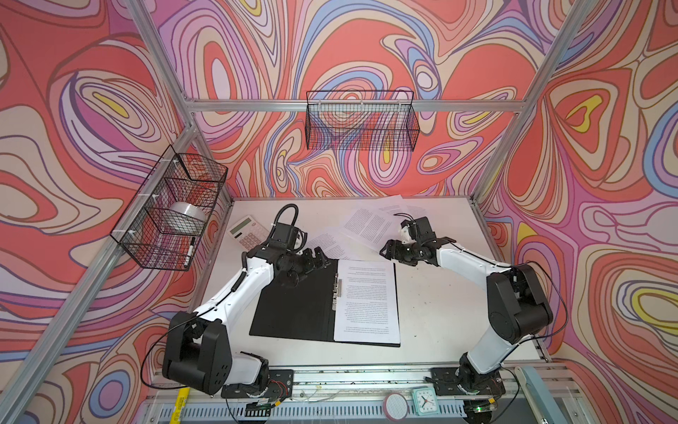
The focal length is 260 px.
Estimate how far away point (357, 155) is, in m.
1.115
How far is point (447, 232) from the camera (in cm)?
111.7
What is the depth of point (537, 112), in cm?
90.3
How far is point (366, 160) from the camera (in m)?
1.132
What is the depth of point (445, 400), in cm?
72.5
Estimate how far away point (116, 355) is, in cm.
63.4
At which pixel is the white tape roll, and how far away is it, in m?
(194, 211), 0.751 m
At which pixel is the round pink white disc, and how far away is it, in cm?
(395, 406), 68.0 cm
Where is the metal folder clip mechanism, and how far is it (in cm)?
(338, 290), 92.1 cm
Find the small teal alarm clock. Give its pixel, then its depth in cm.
(426, 401), 70.4 cm
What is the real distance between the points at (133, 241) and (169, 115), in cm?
45.1
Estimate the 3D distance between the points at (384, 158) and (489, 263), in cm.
69.7
